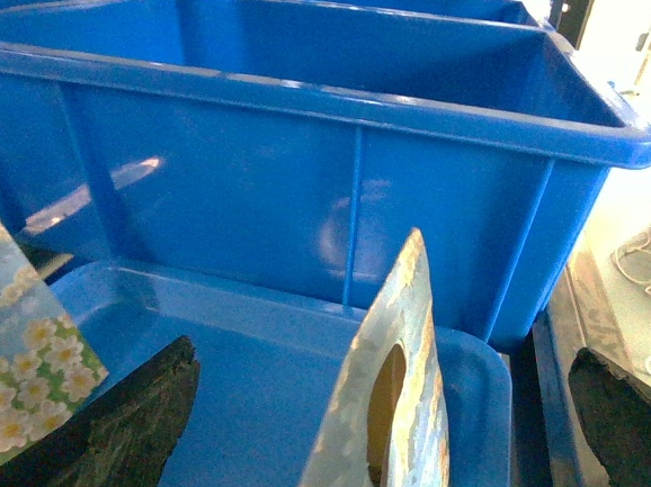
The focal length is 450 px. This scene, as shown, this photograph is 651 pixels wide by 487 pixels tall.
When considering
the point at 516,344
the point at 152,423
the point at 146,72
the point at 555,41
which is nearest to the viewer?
the point at 152,423

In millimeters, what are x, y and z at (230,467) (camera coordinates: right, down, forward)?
(-51, 121, 244)

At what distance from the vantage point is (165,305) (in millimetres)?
338

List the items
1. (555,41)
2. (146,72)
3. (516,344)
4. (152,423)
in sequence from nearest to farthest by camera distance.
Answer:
(152,423) < (146,72) < (516,344) < (555,41)

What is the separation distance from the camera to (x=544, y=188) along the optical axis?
0.23 metres

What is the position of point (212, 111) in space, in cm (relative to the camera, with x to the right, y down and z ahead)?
(-6.2, -7.2, 25.0)

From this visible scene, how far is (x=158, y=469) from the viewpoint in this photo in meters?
0.09

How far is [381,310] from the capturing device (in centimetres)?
11.6

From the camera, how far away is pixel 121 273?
1.114ft

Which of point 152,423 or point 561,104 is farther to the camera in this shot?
point 561,104

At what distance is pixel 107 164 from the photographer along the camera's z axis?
0.30 meters

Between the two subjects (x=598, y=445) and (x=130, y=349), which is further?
(x=130, y=349)

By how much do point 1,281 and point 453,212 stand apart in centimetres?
23.4

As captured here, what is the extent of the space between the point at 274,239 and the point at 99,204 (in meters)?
0.12

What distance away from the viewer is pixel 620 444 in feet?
0.27

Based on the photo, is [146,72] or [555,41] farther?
[555,41]

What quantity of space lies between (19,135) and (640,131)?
0.36 metres

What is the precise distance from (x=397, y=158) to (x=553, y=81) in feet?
0.75

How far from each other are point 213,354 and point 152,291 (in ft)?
0.24

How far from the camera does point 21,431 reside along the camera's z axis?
0.23 metres

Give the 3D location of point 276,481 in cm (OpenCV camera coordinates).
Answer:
(-2.6, 12.6, 23.7)

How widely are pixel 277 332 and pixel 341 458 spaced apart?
226mm

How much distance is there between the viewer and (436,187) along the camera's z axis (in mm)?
239
